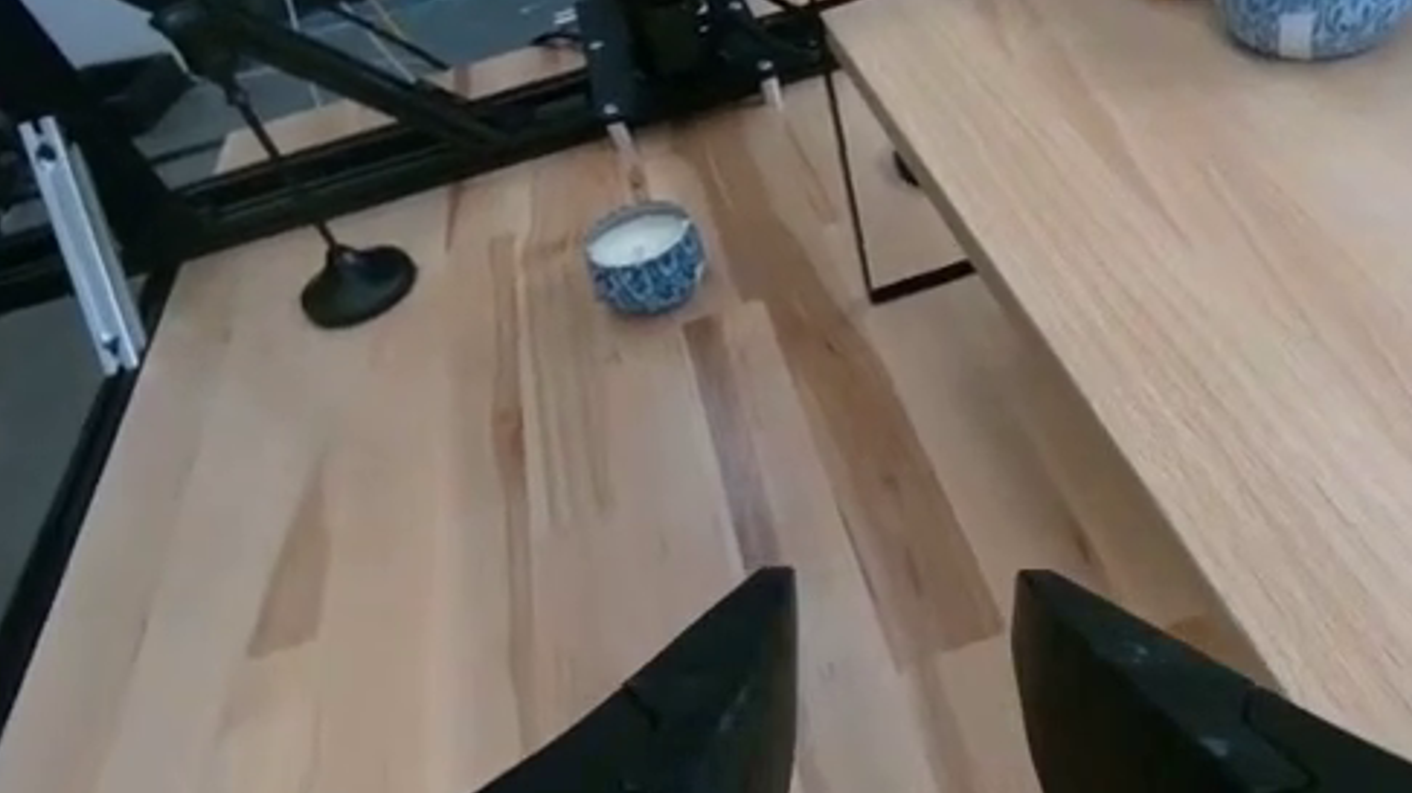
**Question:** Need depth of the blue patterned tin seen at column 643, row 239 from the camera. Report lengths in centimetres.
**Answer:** about 49.4 centimetres

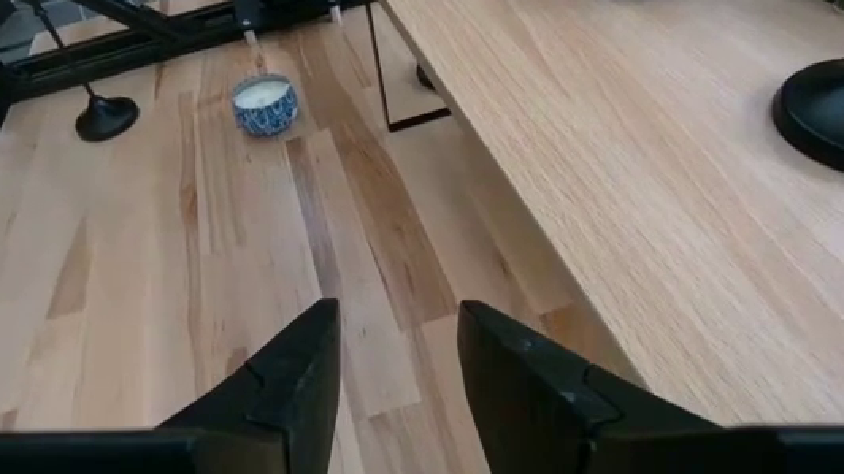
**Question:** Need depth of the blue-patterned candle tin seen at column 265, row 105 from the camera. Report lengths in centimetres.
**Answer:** about 47.4 centimetres

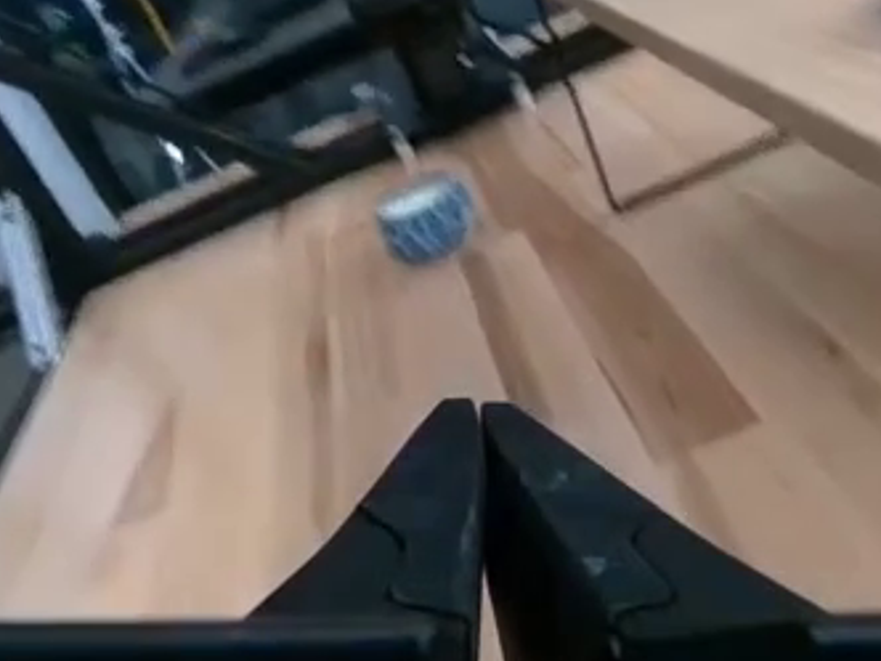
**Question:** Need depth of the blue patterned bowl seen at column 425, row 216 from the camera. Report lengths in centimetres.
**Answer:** about 53.4 centimetres

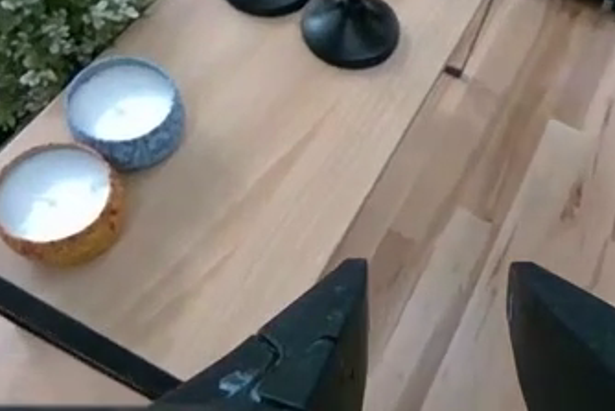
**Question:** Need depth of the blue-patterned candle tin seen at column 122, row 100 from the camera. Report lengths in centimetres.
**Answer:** about 32.9 centimetres

